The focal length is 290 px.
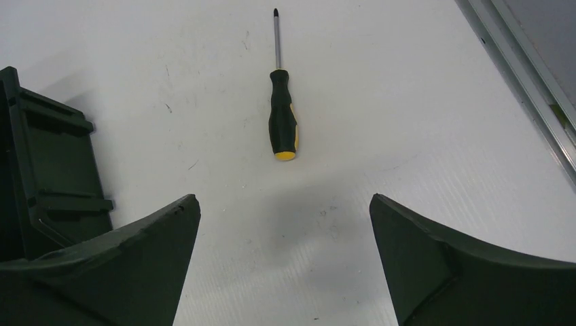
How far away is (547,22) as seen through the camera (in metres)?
0.247

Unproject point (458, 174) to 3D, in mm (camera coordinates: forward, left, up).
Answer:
(239, -139, -7)

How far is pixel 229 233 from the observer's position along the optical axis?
0.264 metres

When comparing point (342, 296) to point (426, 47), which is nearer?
point (342, 296)

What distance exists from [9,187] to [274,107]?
301mm

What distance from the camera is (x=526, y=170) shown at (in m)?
0.230

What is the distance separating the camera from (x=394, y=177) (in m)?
0.247

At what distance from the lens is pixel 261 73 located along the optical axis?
0.289m

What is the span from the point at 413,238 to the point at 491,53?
0.775 feet

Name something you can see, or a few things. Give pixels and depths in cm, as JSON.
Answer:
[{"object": "screwdriver", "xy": [282, 119], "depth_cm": 25.1}, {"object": "metal rail", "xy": [523, 68], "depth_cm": 24.5}]

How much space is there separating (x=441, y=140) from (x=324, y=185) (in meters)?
0.105

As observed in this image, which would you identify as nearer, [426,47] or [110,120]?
[426,47]

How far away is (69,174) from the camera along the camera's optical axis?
262mm

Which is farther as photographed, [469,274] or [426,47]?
[426,47]

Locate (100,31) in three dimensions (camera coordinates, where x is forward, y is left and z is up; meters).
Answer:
(0.337, 0.218, 0.157)

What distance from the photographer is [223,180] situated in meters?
0.274

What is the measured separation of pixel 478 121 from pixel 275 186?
18.1 cm

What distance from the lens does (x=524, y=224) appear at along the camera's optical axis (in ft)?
0.735
